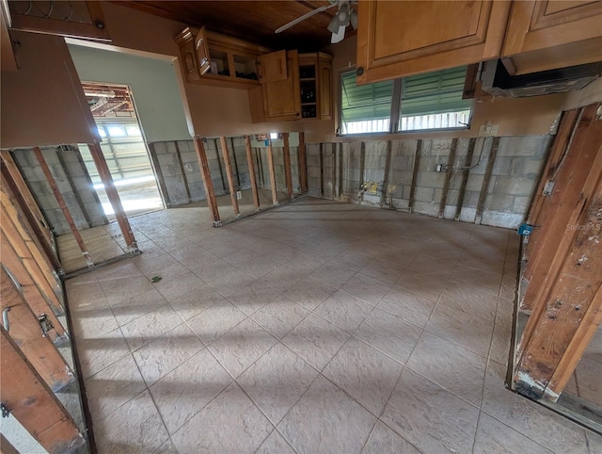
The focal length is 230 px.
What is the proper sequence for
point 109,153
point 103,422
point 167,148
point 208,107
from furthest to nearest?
point 109,153, point 167,148, point 208,107, point 103,422

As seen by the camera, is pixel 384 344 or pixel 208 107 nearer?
pixel 384 344

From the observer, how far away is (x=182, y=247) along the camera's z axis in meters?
3.05

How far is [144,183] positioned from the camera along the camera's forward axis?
839 centimetres

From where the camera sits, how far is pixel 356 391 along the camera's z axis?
1.22 meters

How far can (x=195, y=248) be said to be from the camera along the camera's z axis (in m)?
3.00

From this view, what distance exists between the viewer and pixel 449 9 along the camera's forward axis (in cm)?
89

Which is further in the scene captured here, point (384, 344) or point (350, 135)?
point (350, 135)

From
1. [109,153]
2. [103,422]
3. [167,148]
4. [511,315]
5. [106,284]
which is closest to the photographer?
[103,422]

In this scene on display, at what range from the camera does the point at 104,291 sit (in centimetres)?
223

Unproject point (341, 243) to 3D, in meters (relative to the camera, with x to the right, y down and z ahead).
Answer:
(0.52, 0.21, 2.87)

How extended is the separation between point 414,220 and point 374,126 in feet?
5.47

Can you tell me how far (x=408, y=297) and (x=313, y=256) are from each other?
1072 millimetres

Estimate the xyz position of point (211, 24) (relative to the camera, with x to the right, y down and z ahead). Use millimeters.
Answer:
(-1109, -2502, 2779)

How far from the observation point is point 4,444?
0.63 meters

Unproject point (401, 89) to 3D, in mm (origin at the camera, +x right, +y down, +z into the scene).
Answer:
(1454, -2001, 3270)

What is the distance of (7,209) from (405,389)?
291 centimetres

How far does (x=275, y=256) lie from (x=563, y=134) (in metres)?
3.05

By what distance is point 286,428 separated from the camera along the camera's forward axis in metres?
1.09

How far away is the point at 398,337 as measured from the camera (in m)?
1.53

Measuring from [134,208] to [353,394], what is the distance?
223 inches

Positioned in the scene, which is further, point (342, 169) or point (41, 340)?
point (342, 169)

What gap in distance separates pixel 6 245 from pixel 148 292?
1.02 metres
